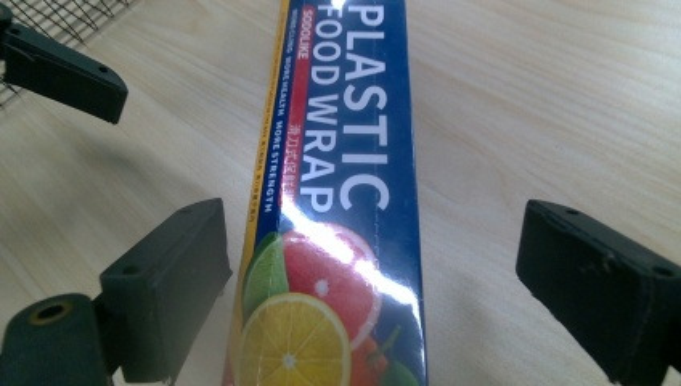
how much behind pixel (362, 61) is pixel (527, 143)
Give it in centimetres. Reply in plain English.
Taking pixel (362, 61) as the reference, pixel (527, 143) is farther away by 3.8cm.
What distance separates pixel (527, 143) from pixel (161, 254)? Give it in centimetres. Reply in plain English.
Measured point to point, pixel (527, 143) and pixel (161, 254) are 15.3cm apart.
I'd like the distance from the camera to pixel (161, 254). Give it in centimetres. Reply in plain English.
The scene depth at pixel (161, 254) is 6.7cm.
